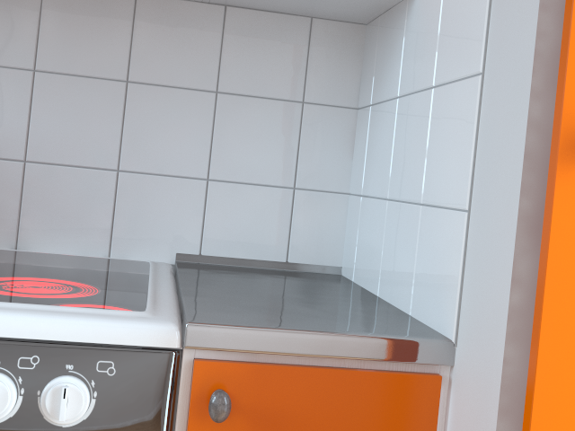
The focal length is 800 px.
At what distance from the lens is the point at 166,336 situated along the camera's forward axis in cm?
102

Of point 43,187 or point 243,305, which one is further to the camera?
point 43,187

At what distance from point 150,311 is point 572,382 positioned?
0.54 meters

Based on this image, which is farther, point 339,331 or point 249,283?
point 249,283

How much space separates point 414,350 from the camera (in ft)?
3.52

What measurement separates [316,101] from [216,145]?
0.78 ft

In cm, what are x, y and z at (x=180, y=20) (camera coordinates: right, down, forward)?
(-23, -41, 165)

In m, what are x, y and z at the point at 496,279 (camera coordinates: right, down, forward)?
(0.26, 0.08, 0.98)

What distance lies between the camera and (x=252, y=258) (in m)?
1.71

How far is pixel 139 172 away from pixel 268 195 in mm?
275

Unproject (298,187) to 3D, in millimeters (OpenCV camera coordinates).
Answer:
(24, -61, 1717)

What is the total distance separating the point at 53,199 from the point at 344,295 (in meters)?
0.65

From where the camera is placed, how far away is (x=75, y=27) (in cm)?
162

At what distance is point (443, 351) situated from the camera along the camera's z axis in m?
1.08

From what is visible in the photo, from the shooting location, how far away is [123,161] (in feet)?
5.42

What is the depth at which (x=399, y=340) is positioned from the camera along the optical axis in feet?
3.51

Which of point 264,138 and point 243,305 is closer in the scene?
point 243,305

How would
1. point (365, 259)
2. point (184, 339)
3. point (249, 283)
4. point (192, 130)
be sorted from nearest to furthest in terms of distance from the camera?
point (184, 339)
point (249, 283)
point (365, 259)
point (192, 130)

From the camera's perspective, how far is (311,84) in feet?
5.60

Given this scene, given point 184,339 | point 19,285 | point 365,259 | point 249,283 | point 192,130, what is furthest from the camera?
point 192,130

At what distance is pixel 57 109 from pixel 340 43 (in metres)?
0.61

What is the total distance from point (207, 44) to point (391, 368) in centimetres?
87

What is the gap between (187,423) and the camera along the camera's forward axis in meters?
1.04
